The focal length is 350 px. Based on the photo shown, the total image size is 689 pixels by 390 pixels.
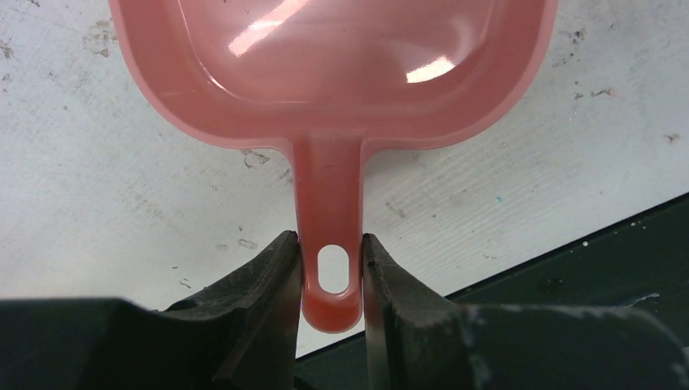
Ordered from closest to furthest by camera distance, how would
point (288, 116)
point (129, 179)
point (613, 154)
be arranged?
point (288, 116) < point (613, 154) < point (129, 179)

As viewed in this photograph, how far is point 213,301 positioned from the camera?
7.4 cm

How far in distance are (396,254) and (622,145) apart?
124 mm

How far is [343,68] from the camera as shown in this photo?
0.473 feet

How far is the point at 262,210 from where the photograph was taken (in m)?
0.196

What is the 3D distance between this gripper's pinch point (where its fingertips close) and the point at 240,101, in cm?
7.1

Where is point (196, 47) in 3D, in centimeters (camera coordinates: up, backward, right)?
(6.2, -14.2, -6.0)

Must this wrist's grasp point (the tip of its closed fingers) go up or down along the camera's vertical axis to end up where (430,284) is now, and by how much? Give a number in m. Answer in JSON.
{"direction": "down", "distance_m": 0.037}

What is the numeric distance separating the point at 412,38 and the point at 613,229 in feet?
0.514

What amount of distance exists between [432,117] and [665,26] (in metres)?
0.093

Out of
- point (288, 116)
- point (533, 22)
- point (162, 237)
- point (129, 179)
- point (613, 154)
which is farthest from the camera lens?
point (162, 237)

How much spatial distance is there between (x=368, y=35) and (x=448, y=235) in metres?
0.116

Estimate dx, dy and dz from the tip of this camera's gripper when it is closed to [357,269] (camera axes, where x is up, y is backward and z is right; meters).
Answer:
(-0.010, 0.012, 0.011)

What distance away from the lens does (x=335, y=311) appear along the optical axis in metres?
0.142

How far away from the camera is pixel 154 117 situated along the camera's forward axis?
0.545 feet

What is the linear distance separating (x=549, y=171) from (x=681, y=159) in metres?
0.059

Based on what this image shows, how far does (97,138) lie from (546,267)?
25.7 cm

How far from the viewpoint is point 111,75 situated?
15.6cm

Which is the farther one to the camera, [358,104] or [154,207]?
[154,207]

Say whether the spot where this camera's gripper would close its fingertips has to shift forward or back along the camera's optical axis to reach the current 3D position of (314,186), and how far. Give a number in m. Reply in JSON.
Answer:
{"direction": "back", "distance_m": 0.022}

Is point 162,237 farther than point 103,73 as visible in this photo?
Yes

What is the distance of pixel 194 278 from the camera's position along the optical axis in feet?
0.759

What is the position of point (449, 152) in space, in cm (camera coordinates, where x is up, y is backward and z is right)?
(2.3, -16.9, 5.2)

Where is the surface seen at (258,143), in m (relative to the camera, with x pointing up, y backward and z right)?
(0.020, -0.123, -0.029)

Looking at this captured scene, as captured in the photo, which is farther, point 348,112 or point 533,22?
point 348,112

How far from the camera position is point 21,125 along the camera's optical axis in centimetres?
17.3

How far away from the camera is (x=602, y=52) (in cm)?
14.0
